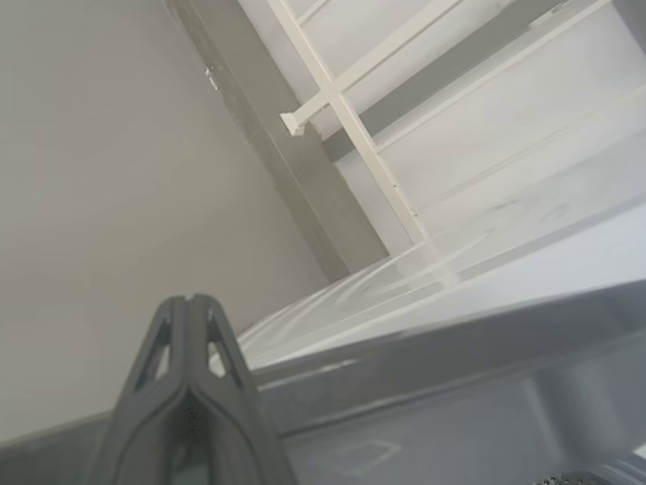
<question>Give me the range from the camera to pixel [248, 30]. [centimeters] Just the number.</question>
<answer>126.1</answer>
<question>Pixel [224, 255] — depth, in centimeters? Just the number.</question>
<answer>100.5</answer>
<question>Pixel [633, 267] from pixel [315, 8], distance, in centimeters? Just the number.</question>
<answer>93.7</answer>
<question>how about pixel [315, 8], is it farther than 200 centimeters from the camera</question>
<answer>nope</answer>
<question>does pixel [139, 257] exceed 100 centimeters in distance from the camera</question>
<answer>nope</answer>
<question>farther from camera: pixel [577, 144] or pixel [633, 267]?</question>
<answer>pixel [577, 144]</answer>
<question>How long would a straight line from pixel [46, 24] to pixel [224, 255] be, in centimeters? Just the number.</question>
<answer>58.9</answer>
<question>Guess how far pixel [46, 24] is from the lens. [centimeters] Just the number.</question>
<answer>89.7</answer>
